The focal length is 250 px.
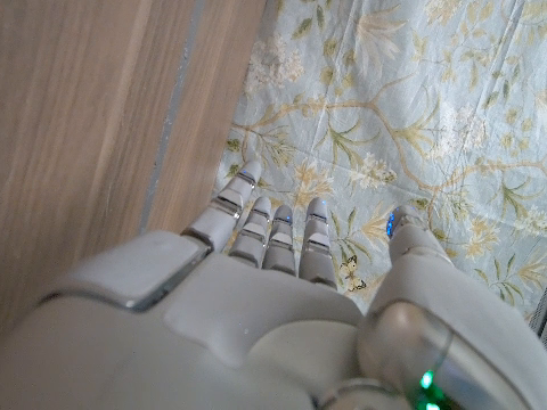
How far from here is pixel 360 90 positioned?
20.21 inches

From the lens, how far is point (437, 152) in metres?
0.523

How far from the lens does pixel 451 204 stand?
1.775 feet

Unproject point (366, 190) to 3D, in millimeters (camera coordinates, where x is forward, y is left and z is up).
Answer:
(552, -211, 29)

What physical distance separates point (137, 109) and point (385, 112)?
0.463 m

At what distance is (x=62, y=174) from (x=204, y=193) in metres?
0.320

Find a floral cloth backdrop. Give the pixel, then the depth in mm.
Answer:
[446, 125], 515 mm

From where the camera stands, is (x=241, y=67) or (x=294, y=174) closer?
(x=241, y=67)

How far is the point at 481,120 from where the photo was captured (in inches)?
20.36

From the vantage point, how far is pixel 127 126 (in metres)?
0.219

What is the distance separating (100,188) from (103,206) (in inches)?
0.63

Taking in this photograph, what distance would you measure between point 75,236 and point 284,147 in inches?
15.82

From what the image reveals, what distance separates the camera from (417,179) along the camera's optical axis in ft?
1.749

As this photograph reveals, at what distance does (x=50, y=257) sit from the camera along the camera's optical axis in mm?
183

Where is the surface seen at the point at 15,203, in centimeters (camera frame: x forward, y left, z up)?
(15.0, 13.5, 0.0)

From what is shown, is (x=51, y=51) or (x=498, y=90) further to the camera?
(x=498, y=90)

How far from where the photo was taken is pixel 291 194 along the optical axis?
1.824 feet

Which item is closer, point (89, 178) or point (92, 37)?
point (92, 37)
